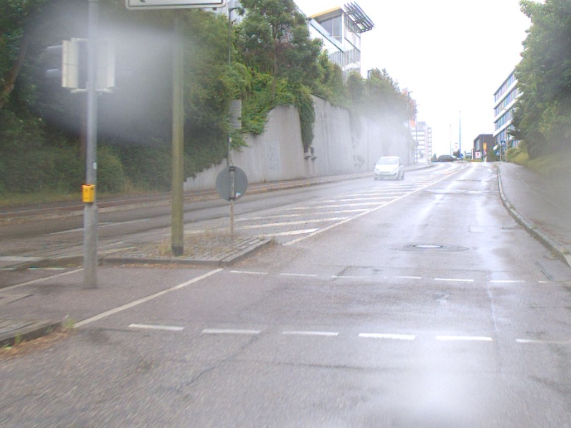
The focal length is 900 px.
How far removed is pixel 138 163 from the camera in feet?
123

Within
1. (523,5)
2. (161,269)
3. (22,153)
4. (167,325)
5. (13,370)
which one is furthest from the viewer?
(523,5)

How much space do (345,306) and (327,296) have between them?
2.32 ft

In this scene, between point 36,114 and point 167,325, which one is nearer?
point 167,325

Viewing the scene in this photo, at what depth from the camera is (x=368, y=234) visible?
61.1 ft

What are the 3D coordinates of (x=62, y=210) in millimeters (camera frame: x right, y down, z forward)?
(-5799, -111, 24491)

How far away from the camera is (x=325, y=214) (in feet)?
83.7

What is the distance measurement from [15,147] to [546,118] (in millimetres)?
35701

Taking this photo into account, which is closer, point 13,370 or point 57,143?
point 13,370

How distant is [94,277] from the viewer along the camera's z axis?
10943 mm

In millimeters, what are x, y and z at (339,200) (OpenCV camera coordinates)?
(1968, -469, 32926)

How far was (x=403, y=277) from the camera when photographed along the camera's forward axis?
12.0 metres

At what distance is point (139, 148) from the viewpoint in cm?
3776

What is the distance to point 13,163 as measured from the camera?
31610 mm

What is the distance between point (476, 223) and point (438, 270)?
397 inches

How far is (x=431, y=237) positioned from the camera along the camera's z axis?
17793 mm

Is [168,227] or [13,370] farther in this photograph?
[168,227]

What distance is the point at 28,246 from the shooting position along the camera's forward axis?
16.7 m

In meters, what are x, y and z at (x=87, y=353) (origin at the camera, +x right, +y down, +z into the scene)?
(-1.54, 1.04, 7.36)

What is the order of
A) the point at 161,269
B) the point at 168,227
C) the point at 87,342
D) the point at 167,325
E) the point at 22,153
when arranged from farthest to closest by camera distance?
the point at 22,153
the point at 168,227
the point at 161,269
the point at 167,325
the point at 87,342

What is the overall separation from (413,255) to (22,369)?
8.50 m

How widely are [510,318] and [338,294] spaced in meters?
2.30

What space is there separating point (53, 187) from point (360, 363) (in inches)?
1096
